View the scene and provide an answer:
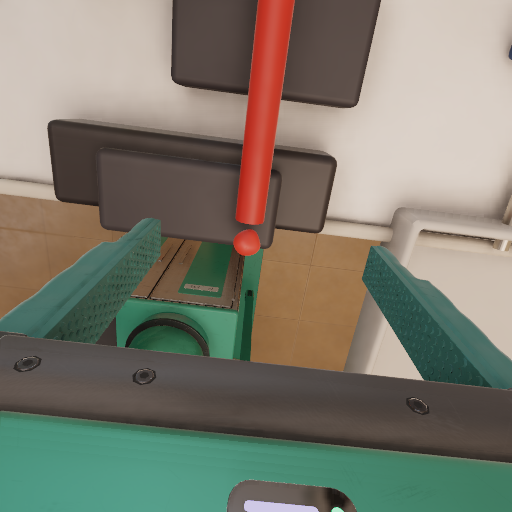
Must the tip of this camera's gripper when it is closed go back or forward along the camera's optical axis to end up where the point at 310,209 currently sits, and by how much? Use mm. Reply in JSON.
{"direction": "forward", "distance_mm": 175}

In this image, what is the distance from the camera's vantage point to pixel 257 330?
5.461ft

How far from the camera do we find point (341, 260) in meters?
1.51

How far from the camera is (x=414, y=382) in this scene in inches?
3.08

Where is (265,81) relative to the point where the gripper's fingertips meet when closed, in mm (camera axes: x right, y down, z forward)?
(3, -145, 76)

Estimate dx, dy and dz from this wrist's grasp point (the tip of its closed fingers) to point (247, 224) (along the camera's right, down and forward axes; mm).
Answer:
(-15, -32, 162)

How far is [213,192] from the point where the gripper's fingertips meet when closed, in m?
0.17

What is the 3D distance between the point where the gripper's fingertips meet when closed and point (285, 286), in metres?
1.37

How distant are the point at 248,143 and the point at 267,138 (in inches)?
0.71

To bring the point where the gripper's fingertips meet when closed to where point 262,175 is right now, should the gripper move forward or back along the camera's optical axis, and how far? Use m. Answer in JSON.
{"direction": "forward", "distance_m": 0.109}

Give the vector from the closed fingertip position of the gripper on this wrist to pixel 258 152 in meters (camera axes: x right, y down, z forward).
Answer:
(-0.003, -0.092, 0.099)

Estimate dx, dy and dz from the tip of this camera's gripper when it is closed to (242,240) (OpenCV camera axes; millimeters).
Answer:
(-19, -12, 121)

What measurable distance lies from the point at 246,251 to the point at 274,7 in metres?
0.21

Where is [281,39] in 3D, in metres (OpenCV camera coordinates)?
(0.021, -0.178, 0.274)

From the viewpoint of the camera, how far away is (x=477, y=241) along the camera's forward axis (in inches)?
17.50

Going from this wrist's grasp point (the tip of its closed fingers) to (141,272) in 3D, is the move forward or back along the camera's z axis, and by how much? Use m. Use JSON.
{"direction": "back", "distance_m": 0.035}

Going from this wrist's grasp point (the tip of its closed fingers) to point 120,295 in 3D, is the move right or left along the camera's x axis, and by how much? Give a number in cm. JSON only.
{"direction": "left", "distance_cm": 6.5}

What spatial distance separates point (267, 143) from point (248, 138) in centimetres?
1.8

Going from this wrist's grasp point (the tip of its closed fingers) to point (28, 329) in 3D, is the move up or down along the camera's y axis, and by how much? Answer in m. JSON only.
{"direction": "down", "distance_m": 0.024}

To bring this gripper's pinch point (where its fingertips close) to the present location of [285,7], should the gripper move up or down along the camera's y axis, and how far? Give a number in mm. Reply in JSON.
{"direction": "up", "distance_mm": 195}
